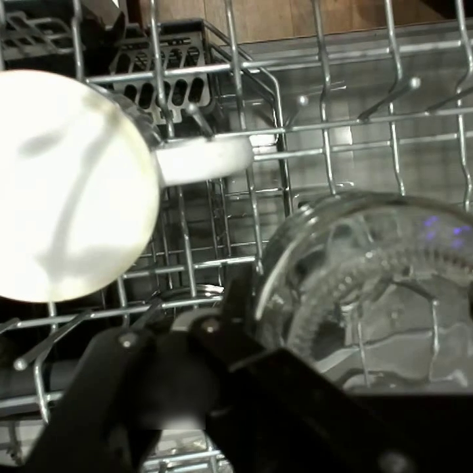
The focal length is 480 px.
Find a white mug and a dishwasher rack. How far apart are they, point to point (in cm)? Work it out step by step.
White mug: at (39, 168), depth ~ 16.3 cm
Dishwasher rack: at (180, 270), depth ~ 28.0 cm
Gap across the image ~ 4.9 cm
Depth gap = 28.0 - 16.3 = 11.7 cm
Distance = sqrt(gap across the image**2 + depth gap**2) = sqrt(4.9**2 + 11.7**2) = 12.7 cm
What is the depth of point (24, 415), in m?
0.294
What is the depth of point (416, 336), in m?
0.150
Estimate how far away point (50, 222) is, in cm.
16.8
